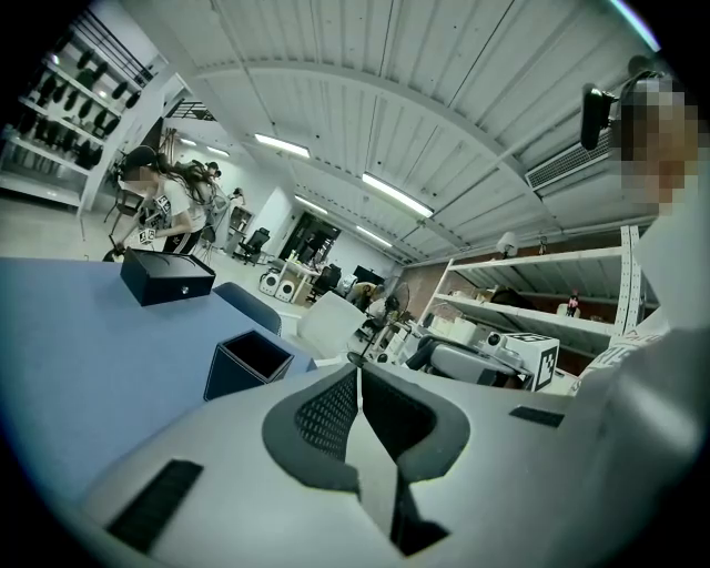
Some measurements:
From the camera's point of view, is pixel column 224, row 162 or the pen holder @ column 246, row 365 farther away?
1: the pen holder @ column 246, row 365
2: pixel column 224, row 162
2
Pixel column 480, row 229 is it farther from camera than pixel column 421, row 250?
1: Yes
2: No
2
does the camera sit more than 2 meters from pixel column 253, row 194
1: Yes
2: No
1
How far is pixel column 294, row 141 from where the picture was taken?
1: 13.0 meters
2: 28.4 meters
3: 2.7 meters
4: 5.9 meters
3
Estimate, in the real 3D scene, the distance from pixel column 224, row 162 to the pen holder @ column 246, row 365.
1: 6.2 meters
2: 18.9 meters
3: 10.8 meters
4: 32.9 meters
1
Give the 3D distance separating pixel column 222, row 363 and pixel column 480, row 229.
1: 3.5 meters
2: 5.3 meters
1
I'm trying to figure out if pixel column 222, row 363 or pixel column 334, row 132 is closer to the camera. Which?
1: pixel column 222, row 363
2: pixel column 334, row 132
1
